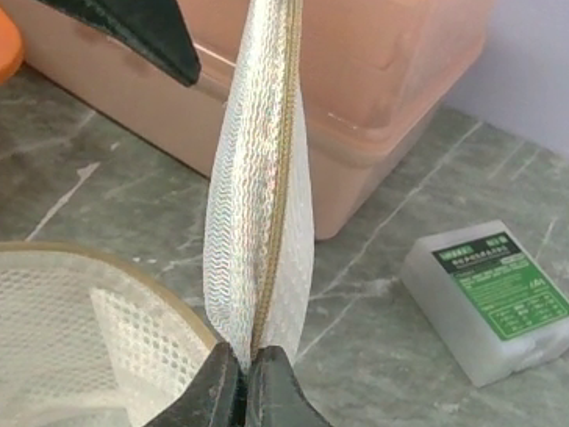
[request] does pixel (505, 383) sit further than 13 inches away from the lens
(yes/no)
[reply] yes
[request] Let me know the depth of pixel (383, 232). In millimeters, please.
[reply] Approximately 542 millimeters.
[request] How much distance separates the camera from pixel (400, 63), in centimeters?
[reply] I'd estimate 40.4 centimeters.
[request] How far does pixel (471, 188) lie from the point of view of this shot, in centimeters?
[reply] About 61.1 centimeters.
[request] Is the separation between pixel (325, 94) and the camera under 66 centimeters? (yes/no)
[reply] yes
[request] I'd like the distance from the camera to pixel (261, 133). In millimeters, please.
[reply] 131 millimeters, roughly.
